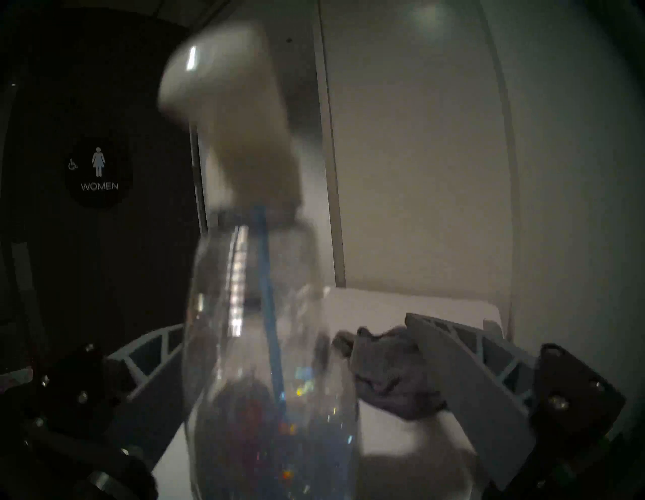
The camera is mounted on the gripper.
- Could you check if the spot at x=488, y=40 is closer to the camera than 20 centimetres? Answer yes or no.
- no
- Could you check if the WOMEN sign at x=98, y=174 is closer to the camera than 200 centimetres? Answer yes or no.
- yes
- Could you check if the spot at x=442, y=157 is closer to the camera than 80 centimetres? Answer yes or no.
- yes
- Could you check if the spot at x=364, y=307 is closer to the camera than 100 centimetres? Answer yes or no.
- yes
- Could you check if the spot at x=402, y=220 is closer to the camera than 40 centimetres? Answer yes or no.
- no
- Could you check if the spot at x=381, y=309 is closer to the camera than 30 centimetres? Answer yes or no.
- no
